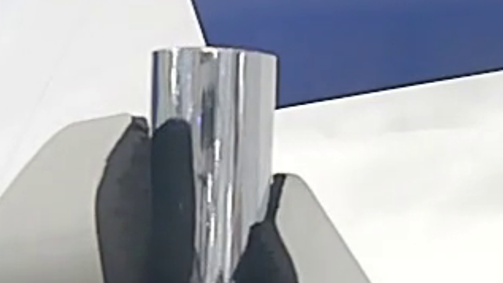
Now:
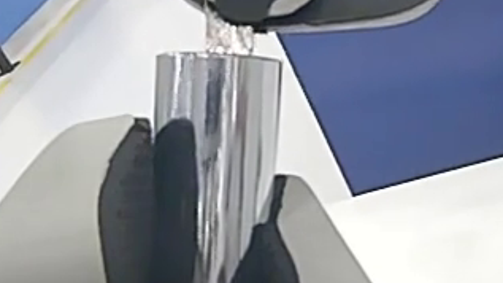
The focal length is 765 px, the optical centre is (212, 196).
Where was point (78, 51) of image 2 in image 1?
out of view
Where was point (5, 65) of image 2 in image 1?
out of view
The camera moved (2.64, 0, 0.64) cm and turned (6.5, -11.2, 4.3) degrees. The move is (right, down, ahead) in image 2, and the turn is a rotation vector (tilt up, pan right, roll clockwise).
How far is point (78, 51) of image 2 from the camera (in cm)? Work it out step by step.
In image 1: out of view, so can't triangulate
Depth by eye ≈ 421.6 cm
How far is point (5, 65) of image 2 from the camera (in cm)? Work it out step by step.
In image 1: out of view, so can't triangulate
Depth by eye ≈ 462.9 cm
